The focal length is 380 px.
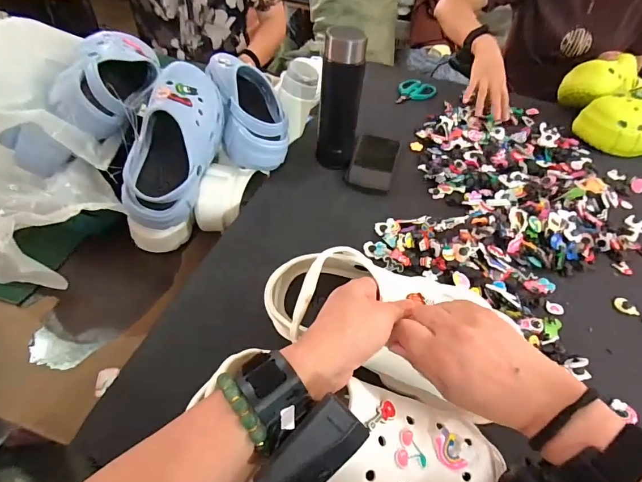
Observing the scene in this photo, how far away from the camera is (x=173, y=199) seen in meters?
0.553

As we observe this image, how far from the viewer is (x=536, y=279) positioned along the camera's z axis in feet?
1.691

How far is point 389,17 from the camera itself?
6.876ft

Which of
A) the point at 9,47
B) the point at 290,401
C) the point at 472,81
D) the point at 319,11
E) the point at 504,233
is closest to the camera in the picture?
the point at 290,401

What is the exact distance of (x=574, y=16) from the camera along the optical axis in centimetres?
92.1

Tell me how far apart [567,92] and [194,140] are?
0.794 m

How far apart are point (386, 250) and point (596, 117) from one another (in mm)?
554

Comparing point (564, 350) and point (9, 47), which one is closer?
point (564, 350)

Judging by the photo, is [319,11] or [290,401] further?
[319,11]

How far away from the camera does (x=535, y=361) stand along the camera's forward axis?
282 millimetres

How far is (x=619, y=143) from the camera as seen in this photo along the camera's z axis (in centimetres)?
72.3

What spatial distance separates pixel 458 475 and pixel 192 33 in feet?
4.286

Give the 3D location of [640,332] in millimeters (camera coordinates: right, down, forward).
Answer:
(404, 116, 470)

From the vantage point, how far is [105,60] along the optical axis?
2.015ft

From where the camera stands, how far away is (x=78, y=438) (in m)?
0.366

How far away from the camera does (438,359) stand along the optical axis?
0.289m

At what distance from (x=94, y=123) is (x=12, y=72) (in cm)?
24.1

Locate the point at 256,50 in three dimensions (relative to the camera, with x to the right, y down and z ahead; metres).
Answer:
(-0.187, -0.558, 1.149)

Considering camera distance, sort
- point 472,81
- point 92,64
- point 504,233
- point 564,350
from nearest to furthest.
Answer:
point 564,350 < point 504,233 < point 92,64 < point 472,81

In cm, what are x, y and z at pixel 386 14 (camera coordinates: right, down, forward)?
(35.2, -120.1, 207.0)

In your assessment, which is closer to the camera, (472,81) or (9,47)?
(9,47)

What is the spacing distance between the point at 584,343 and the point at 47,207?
27.27 inches

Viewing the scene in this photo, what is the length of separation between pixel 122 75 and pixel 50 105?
0.133 meters
